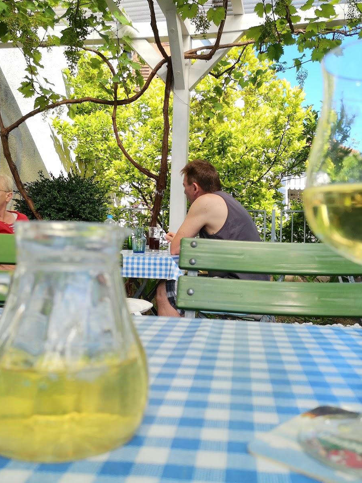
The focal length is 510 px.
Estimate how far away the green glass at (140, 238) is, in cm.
351.2
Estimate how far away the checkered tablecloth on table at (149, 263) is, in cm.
315.6
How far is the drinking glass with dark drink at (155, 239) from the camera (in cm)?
391.6
